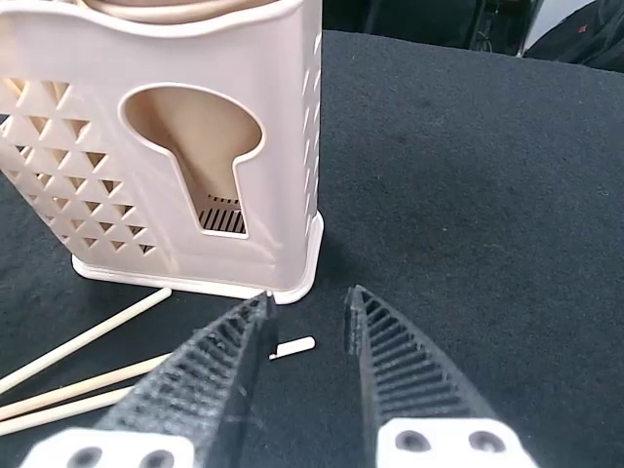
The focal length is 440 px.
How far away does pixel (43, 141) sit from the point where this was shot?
16.2 cm
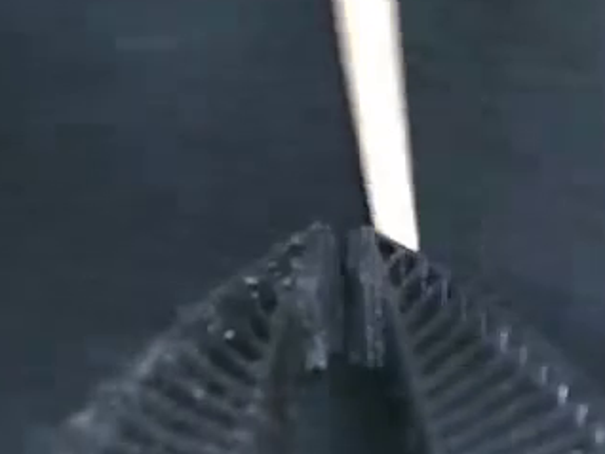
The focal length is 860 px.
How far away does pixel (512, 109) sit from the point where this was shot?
11.9 cm
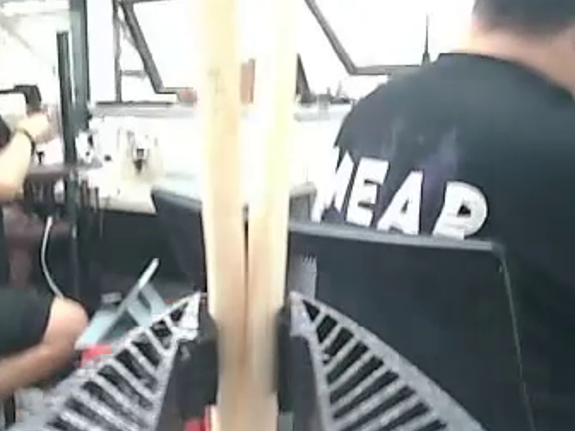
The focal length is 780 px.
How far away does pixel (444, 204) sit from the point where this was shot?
63.0 cm
